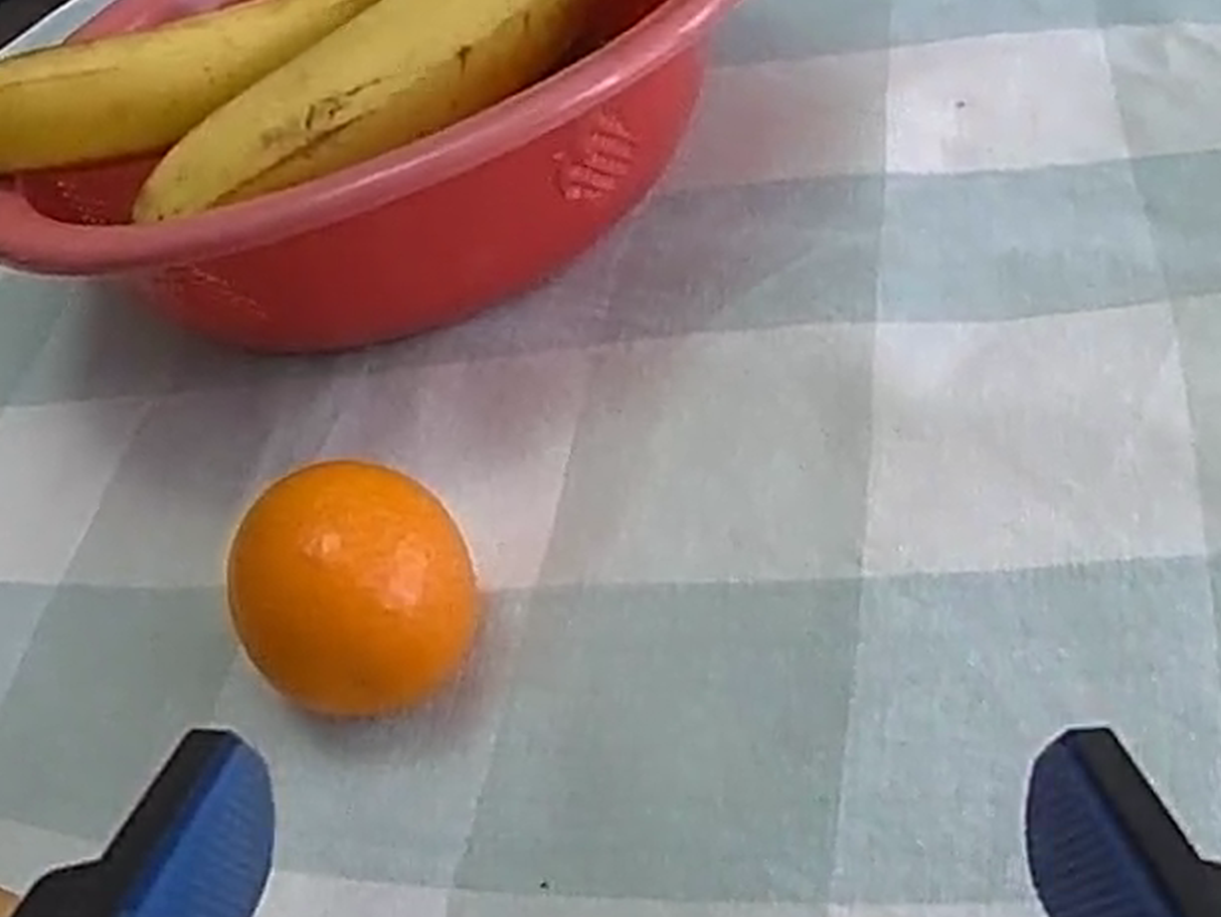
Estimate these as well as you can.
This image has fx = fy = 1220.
what move in the camera's directions, left/right, up/down and forward/back, gets the red bowl near (468, 217) to where the orange near (347, 575) is?
=> left 11 millimeters, down 58 millimeters, back 42 millimeters
Robot gripper fingers open to 20 millimeters: is the orange near (347, 575) too wide to fit between them?
=> yes
